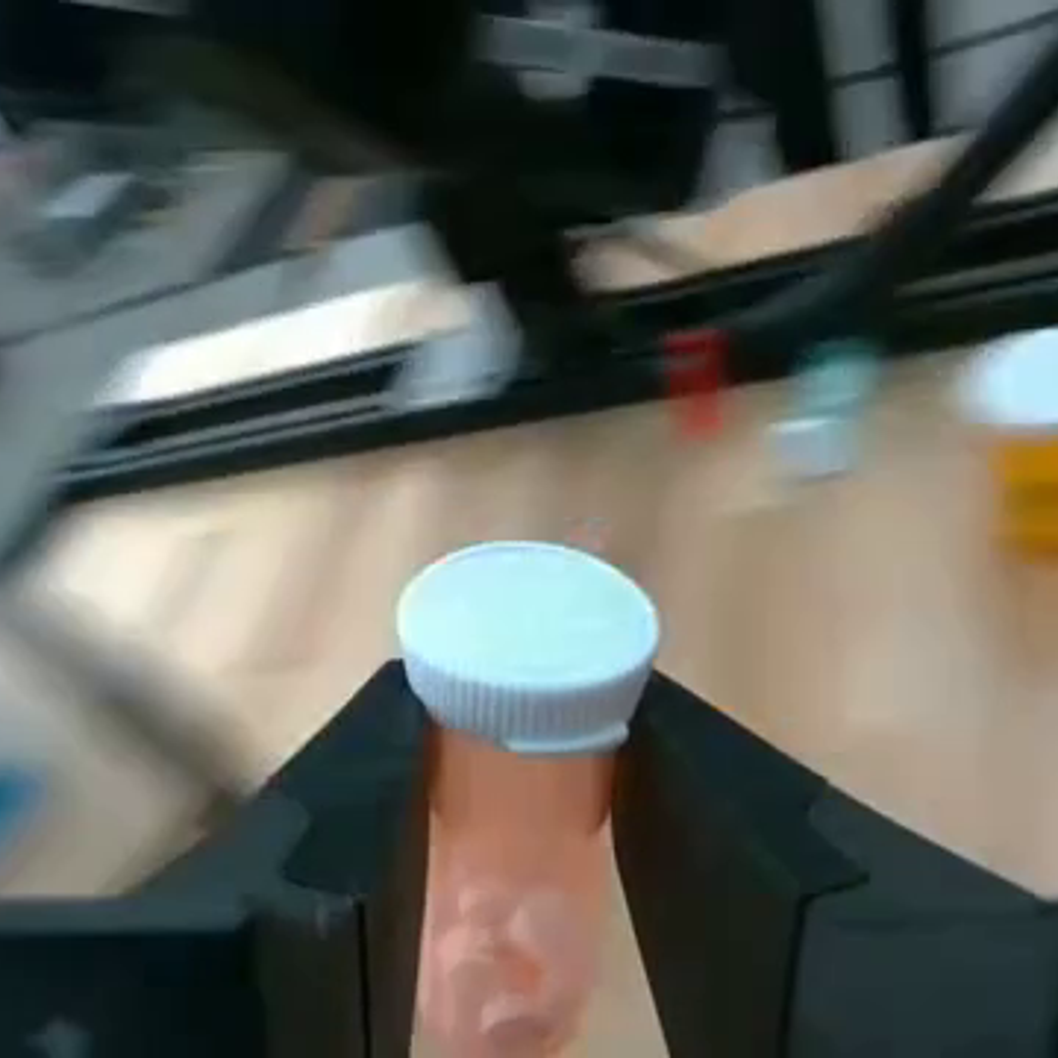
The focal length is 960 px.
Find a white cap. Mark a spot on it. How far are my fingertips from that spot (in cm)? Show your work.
Where the fingertips would meet: at (520, 704), depth: about 11.0 cm
White cap: at (524, 618), depth: about 9.8 cm
Ahead = object depth - fingertip depth = 9.8 - 11.0 = -1.2 cm
Right of the fingertips: about -0.1 cm
Down from the fingertips: about -1.1 cm
Total distance = sqrt(ahead^2 + right^2 + down^2) = sqrt((-1.2)^2 + (-0.1)^2 + (-1.1)^2) = 1.6 cm
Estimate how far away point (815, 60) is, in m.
0.712
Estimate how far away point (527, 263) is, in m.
0.442
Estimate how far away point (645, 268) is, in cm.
51.0
